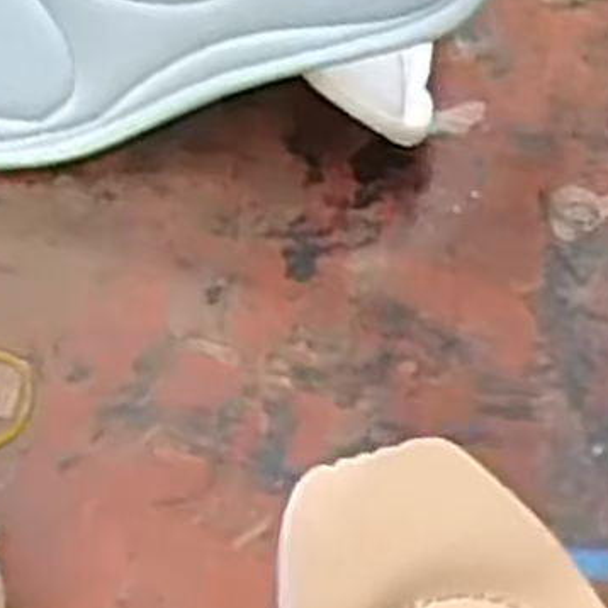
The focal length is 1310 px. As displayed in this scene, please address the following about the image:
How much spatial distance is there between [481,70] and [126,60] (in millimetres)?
118

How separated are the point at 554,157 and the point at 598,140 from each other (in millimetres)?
17

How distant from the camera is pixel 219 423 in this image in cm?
35.4

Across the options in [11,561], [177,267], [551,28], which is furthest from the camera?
[551,28]

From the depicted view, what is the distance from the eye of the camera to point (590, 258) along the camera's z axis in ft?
1.271

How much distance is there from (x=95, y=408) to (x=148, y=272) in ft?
0.156

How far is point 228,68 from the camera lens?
15.31 inches

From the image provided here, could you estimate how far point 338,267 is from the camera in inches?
15.20

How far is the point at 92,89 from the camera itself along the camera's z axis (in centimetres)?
40.4

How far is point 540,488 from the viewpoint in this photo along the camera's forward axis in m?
0.341

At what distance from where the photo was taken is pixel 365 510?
9.98 inches

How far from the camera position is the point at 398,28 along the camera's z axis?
36.2 cm

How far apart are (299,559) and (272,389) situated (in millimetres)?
116

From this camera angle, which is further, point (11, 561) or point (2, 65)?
point (2, 65)

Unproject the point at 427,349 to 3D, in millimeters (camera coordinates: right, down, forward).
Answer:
(35, 13, 369)

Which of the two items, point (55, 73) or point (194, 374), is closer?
point (194, 374)

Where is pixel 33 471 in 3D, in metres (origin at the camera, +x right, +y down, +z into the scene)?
(-0.071, 0.044, 0.346)

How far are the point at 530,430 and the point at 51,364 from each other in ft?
0.441

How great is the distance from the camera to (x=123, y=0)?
1.289 ft

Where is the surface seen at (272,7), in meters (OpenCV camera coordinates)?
(-0.009, -0.084, 0.378)

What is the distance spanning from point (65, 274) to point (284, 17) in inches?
3.85

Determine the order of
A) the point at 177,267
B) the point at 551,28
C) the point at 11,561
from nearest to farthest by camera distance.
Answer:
the point at 11,561, the point at 177,267, the point at 551,28
